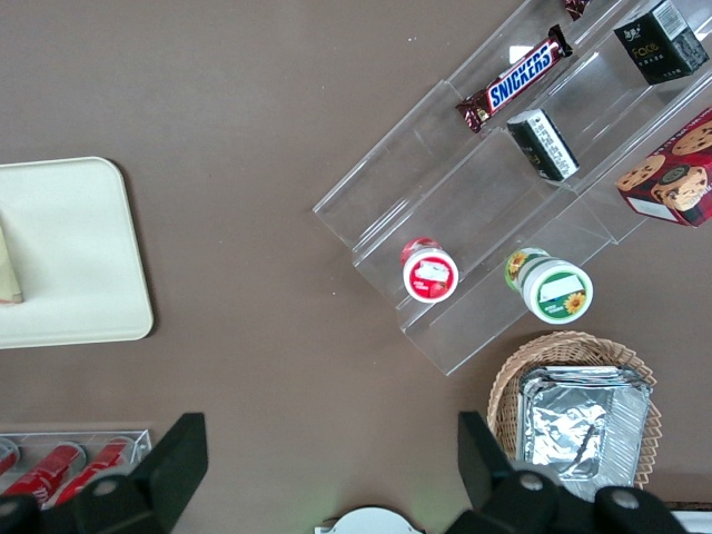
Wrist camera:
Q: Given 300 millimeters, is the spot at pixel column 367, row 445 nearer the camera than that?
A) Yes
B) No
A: B
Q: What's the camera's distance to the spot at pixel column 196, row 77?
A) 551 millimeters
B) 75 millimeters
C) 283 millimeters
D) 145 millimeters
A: A
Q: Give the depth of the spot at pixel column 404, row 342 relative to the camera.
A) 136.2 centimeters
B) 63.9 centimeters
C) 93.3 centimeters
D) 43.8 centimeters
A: B
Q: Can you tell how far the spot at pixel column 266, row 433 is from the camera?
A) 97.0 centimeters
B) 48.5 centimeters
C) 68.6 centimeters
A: C
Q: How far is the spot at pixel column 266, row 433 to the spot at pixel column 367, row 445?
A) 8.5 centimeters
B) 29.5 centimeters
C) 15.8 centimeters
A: C
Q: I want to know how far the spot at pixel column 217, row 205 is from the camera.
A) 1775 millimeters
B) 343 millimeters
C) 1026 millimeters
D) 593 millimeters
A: D
